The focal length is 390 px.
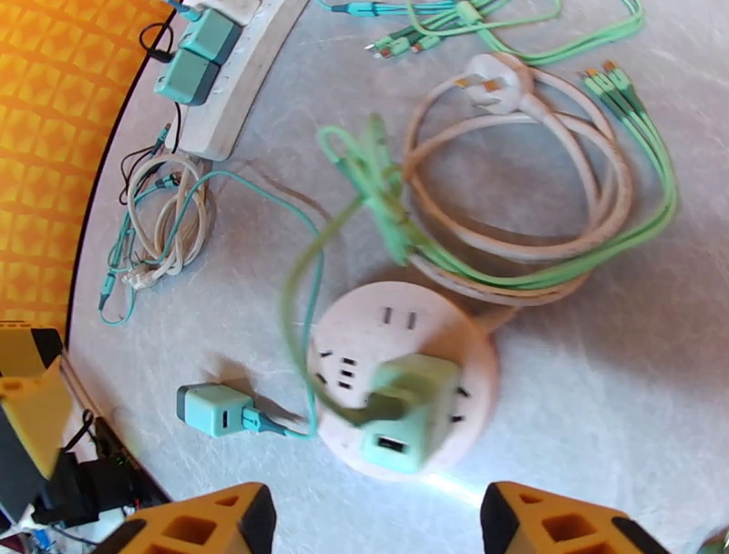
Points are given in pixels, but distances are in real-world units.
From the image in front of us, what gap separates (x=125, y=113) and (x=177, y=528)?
58.8cm

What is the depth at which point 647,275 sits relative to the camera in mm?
156

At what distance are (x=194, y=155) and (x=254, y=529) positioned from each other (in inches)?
12.09

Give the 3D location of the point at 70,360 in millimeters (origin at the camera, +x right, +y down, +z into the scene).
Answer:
(-493, 100, 453)

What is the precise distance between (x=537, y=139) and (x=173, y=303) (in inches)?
12.29

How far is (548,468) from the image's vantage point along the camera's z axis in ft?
0.564

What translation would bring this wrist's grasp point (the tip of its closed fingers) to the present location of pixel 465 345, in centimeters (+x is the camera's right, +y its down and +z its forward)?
(3.8, -2.7, 8.1)

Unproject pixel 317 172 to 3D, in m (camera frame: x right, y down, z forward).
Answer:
(-0.040, -0.084, 0.246)

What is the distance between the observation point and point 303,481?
0.779 feet

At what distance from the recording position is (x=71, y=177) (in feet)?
1.398

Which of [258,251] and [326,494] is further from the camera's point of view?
[258,251]

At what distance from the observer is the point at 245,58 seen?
254mm

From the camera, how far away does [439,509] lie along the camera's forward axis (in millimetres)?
196

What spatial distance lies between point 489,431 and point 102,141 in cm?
65.6

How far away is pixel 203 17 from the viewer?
0.720ft

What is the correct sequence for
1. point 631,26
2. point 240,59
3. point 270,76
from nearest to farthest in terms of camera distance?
1. point 631,26
2. point 240,59
3. point 270,76

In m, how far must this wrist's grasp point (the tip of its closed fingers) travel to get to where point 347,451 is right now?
0.113

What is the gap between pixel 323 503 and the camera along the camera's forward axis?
230mm

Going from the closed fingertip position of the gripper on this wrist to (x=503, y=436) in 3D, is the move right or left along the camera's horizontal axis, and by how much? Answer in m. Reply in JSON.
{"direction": "right", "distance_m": 0.064}

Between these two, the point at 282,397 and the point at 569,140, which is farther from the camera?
the point at 282,397

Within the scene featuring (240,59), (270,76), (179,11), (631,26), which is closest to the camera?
(631,26)

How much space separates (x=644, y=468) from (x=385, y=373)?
6.00 inches

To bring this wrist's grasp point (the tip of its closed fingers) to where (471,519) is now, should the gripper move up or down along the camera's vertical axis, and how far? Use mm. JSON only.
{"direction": "down", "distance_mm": 77}

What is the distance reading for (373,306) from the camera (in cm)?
19.2

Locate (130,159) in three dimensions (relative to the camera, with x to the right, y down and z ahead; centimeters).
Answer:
(-31.2, -17.5, 38.3)

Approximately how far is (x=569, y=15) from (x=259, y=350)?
319mm

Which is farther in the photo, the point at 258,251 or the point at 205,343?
the point at 205,343
